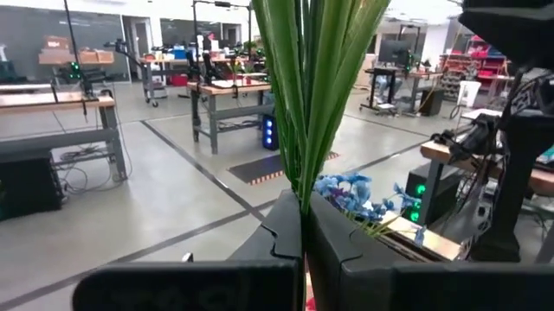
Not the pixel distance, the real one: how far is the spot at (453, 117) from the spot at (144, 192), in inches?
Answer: 214.0 inches
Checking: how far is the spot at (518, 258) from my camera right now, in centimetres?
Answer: 55.4 centimetres
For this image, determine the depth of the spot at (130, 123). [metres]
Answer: 4.671 metres
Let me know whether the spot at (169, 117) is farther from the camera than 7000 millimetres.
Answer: no
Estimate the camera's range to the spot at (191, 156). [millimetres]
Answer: 3554 millimetres
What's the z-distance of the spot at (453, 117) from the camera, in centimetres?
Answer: 532.5 centimetres
